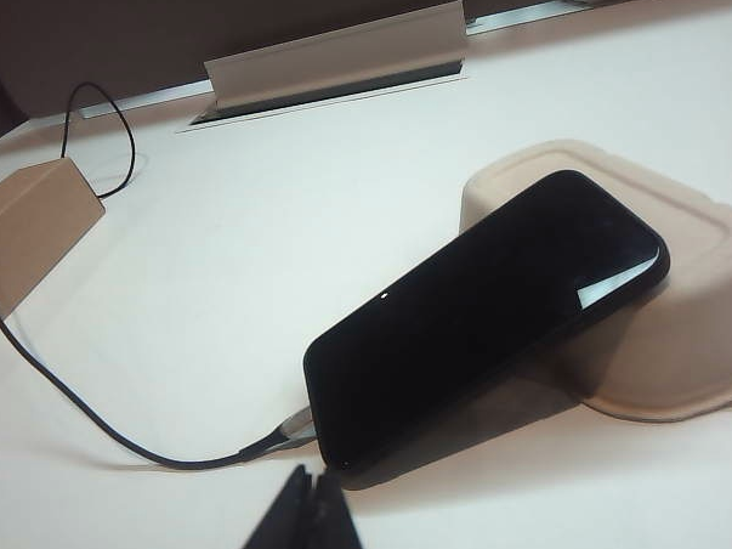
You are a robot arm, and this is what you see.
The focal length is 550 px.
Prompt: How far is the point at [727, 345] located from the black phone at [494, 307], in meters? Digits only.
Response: 0.089

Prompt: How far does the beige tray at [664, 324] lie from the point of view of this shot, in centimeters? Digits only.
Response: 21.2

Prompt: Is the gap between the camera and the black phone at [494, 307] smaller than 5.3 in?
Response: no

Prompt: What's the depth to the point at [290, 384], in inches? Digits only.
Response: 11.9

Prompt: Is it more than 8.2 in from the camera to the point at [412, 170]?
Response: yes

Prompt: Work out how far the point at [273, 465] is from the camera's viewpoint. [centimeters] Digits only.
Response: 26.1

